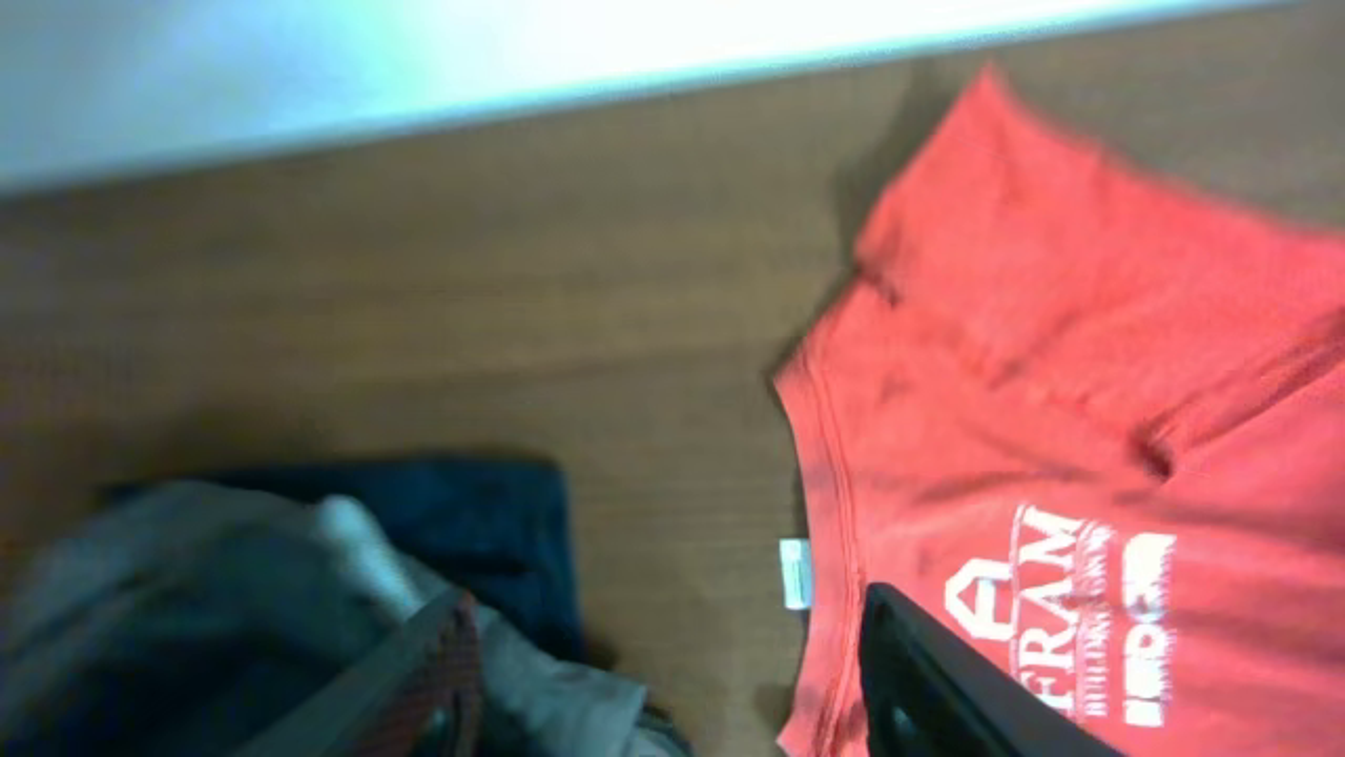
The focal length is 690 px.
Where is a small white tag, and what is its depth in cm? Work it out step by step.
Location: (795, 554)
Edges: (794, 538), (800, 609)
Apparent size = √((800 - 794)² + (609 - 538)²) = 71 px
Physical size ≈ 3.5 cm
Distance from the camera = focal length × physical size / apparent size = 690 × 3.5 / 71 = 34.0 cm
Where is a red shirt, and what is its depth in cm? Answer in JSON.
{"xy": [1062, 381], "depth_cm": 33.6}
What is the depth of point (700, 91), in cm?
37.2
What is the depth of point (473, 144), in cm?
38.3
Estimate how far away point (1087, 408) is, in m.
0.333
